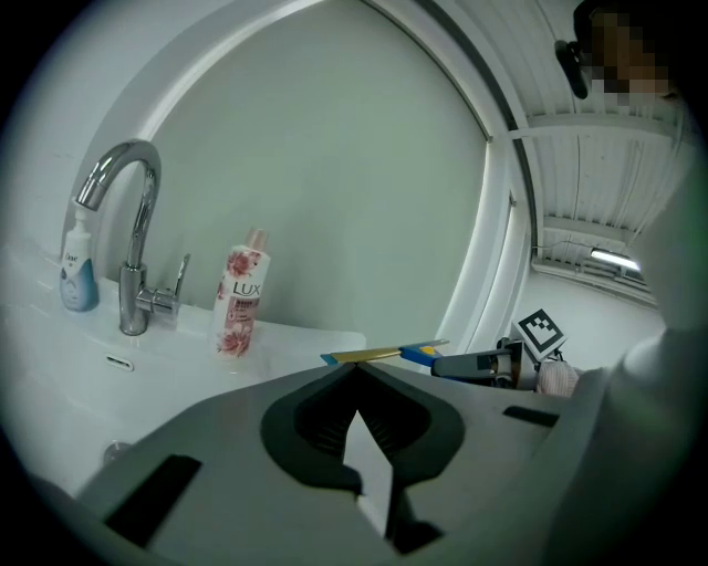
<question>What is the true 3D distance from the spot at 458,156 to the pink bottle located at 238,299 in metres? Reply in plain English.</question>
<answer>That's roughly 1.193 m.</answer>
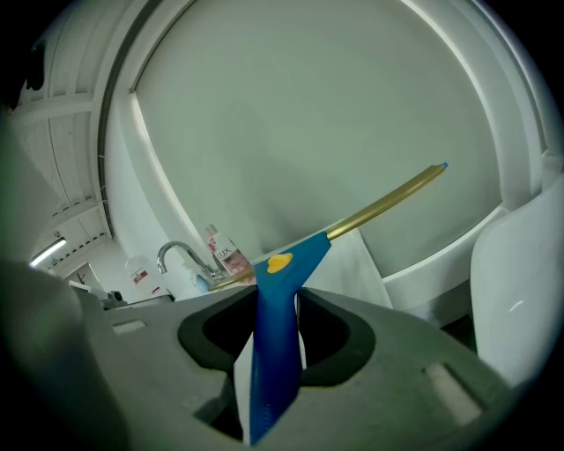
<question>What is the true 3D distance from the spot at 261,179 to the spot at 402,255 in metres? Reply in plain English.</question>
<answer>That's roughly 0.607 m.</answer>
